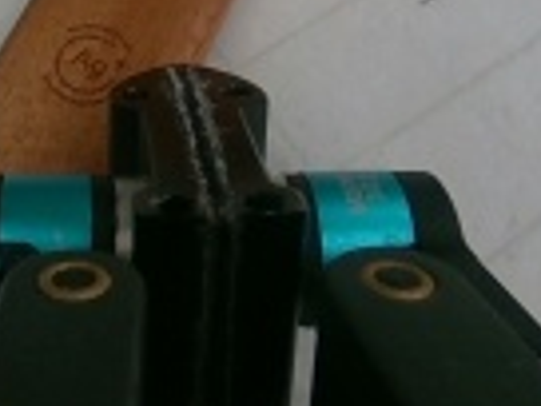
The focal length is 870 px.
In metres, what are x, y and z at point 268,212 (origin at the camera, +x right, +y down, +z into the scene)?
(0.000, 0.001, 0.075)

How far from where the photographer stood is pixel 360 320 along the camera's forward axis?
0.221 feet

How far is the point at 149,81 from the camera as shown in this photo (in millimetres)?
93

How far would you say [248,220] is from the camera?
0.242ft

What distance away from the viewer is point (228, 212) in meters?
0.074

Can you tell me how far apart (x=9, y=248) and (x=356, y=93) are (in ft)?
0.196

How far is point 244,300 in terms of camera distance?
7.6 centimetres

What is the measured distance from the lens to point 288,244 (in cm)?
7.6

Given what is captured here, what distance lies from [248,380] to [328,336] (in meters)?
0.011

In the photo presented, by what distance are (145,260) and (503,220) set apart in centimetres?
5.8

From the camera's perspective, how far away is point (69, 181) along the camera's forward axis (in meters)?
0.081

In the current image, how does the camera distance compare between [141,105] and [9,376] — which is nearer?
[9,376]

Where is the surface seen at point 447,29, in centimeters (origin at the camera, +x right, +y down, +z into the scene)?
(2.4, -2.4, 12.7)

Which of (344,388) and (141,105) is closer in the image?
(344,388)

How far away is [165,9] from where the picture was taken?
0.116 m

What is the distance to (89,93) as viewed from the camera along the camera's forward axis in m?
0.098

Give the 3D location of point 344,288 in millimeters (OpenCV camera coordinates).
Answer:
(5, 6, 71)

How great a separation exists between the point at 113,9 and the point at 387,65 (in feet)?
0.126
